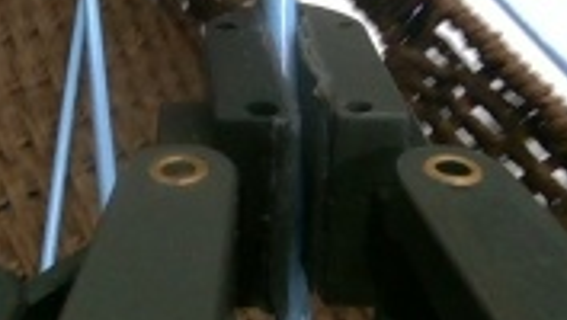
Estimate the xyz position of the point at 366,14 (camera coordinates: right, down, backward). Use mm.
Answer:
(28, -50, -237)

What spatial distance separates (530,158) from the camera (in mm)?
211

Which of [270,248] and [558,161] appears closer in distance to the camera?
[270,248]

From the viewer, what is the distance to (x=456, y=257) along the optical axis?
0.07 meters

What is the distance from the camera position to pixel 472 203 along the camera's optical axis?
0.250ft

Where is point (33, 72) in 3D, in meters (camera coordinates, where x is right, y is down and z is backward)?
(-0.103, -0.036, -0.278)

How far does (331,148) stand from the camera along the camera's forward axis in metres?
0.09

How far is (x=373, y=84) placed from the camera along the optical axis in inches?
3.74

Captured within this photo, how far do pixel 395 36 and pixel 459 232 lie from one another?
0.17 meters

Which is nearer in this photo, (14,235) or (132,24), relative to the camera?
(14,235)

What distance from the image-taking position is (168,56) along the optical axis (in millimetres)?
306

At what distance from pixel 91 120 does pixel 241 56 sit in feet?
0.61

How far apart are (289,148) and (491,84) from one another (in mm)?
139

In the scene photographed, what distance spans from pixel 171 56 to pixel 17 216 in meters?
0.10

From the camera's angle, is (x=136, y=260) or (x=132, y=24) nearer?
(x=136, y=260)

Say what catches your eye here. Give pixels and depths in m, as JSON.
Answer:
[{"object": "woven basket", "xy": [542, 161], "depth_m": 0.208}]

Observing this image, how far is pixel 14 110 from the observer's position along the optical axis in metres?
0.27

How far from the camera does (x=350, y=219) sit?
0.09 metres
